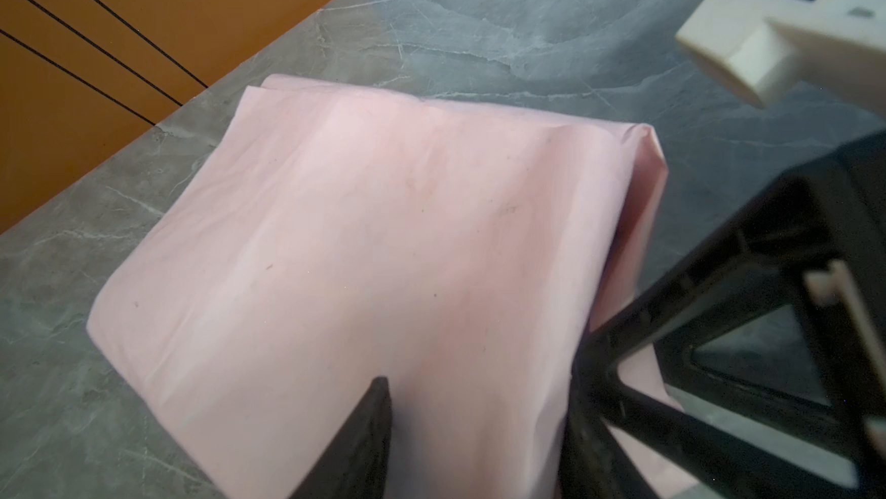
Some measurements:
Compared with the fingertips, the pink paper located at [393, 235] sits off to the side by 0.027 m to the left.
To line the gripper up with the pink paper in its own frame, it must move 0.026 m up.
Moving straight along its axis, the tool tip reaches the level of the pink paper after 0.039 m.
